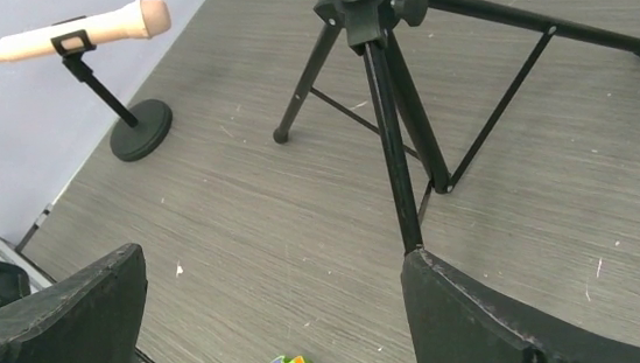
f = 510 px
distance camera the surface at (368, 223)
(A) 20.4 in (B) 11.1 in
A
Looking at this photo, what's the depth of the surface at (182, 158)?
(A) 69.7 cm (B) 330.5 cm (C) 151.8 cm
A
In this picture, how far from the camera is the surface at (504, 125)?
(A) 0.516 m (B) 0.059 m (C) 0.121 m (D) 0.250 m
A
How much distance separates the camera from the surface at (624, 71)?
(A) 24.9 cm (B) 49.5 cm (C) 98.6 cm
B
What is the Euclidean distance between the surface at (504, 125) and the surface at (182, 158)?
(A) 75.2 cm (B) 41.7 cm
B
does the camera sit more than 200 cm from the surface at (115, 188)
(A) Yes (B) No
B
